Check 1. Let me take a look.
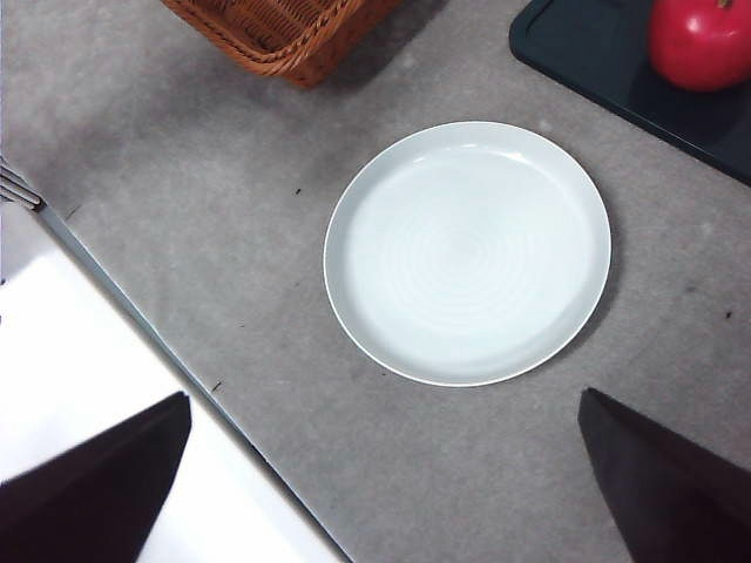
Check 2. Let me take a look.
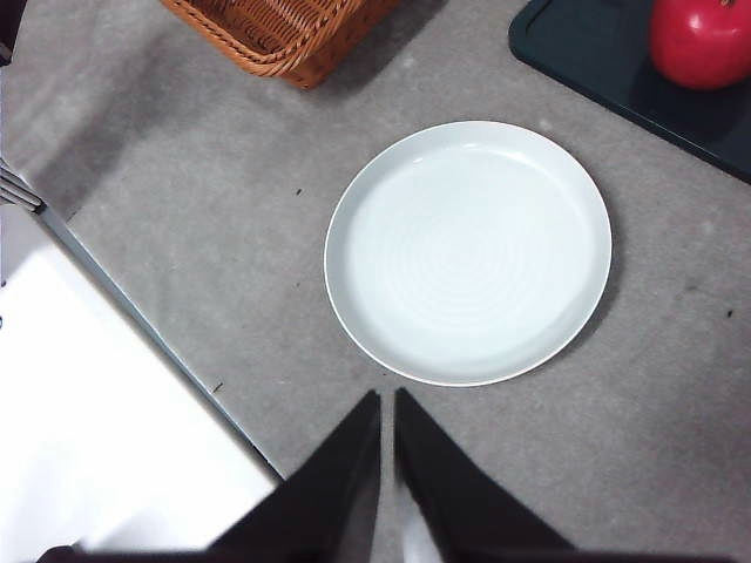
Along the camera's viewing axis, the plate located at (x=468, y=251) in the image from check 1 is 0.359m out.
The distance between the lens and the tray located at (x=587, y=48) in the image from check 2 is 0.385m.
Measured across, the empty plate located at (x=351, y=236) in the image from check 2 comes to 0.185m.
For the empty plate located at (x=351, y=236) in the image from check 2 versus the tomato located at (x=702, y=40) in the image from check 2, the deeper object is the empty plate.
